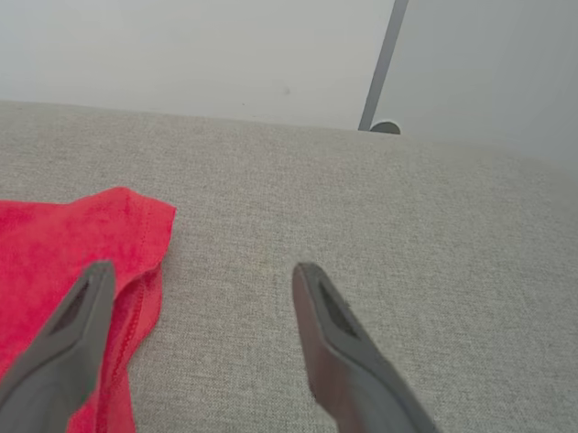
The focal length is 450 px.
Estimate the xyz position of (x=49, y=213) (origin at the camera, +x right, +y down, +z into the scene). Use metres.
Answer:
(-0.119, -0.001, 0.213)

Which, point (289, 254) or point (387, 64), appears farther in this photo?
point (387, 64)

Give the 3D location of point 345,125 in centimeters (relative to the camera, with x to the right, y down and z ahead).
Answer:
(7.2, -11.7, 60.5)

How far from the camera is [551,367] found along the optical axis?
23.6 cm

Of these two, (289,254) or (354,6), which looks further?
(354,6)

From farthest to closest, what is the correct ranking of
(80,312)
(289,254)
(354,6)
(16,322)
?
(354,6) > (289,254) > (16,322) > (80,312)

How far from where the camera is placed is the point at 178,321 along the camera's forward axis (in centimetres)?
20.7

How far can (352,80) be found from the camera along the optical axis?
0.567 m

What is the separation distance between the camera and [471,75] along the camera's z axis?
66.7cm

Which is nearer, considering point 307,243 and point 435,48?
point 307,243

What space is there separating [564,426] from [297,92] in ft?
1.456

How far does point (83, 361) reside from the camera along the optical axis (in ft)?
0.262

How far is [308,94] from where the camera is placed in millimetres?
575

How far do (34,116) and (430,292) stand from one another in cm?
31.3

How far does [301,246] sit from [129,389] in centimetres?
12.1

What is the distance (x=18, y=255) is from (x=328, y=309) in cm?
17.4

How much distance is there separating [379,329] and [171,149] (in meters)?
0.186

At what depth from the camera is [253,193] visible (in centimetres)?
29.3

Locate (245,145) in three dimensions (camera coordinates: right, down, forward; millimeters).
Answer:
(-32, -55, 348)

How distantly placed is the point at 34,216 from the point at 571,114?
29.05 inches

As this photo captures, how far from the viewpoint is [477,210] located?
33.1 centimetres

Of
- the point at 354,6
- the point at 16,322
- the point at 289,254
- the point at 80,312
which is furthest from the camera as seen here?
the point at 354,6

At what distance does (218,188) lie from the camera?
291mm
